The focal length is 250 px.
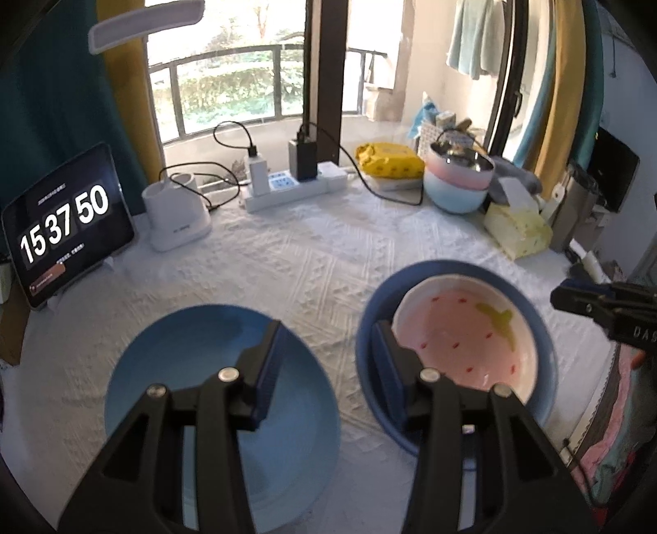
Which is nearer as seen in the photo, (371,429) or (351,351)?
(371,429)

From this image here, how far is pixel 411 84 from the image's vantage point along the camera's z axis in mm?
1767

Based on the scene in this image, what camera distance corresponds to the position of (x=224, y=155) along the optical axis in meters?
1.614

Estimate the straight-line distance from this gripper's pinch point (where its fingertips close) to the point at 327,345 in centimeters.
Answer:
11.0

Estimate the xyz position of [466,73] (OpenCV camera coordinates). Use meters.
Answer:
(0.949, -1.296, 1.129)

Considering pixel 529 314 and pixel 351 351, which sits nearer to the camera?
pixel 529 314

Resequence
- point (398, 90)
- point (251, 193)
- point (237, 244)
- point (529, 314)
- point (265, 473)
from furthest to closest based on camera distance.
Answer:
1. point (398, 90)
2. point (251, 193)
3. point (237, 244)
4. point (529, 314)
5. point (265, 473)

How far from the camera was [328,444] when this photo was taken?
0.454 ft

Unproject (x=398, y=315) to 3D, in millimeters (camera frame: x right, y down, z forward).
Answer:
(48, 33, 159)

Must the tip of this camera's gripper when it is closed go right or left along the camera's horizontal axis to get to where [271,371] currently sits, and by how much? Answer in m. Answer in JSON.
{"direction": "left", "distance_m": 0.021}

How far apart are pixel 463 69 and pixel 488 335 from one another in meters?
1.888

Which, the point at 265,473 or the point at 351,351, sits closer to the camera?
the point at 265,473

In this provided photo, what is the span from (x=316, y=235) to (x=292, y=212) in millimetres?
67

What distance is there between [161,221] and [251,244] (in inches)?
6.02

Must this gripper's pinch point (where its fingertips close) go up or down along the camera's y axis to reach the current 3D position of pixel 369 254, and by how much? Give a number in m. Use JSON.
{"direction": "up", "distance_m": 0.049}

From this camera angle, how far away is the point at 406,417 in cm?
6.5

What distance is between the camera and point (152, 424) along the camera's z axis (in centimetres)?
5.0

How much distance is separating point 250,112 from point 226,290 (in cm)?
184.9

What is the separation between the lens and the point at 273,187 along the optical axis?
0.390 m

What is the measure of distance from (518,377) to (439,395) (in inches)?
5.24

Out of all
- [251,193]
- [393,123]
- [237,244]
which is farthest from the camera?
[393,123]

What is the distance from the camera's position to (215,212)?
38.0 cm

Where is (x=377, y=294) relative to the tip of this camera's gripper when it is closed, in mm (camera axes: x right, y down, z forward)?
(36, -14, 43)

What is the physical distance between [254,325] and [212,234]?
7.77 inches

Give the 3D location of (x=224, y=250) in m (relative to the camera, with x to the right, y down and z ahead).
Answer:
(-0.137, -0.020, 0.319)

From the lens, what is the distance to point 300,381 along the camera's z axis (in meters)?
0.181

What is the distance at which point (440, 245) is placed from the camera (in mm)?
341
